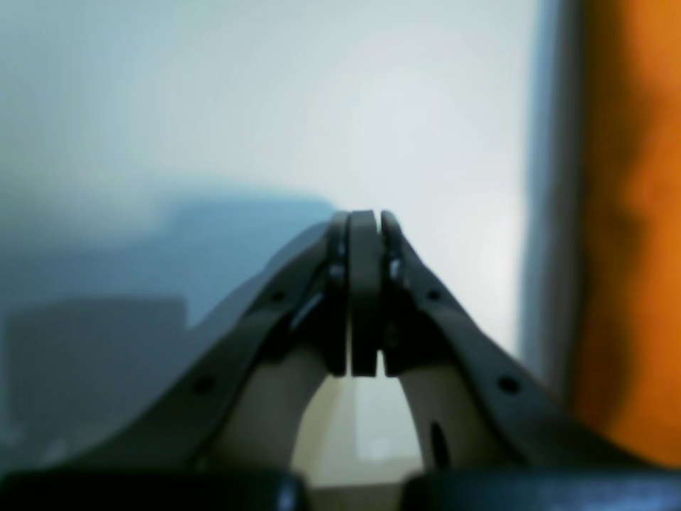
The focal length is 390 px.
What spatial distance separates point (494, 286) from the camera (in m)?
0.134

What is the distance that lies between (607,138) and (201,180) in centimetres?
13.7

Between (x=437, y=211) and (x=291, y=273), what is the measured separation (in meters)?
0.060

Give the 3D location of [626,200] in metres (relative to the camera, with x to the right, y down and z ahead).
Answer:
(0.101, -0.019, 0.130)

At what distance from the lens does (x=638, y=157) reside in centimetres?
13.0

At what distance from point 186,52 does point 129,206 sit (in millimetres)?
48

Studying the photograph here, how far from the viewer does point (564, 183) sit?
132mm

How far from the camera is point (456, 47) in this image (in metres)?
0.124

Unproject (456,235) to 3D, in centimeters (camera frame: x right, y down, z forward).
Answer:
(4.0, -0.7, 13.1)

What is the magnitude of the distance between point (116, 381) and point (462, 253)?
0.120 m

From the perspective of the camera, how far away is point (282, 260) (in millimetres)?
126

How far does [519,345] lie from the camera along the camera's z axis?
0.448ft

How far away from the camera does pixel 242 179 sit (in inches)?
4.78

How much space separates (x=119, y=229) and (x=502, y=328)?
0.429ft

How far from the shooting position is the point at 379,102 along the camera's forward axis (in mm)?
123

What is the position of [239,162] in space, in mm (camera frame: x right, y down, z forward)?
(-31, -29, 121)

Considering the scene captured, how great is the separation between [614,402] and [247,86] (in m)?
0.171

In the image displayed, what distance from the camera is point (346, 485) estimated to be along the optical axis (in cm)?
13.6
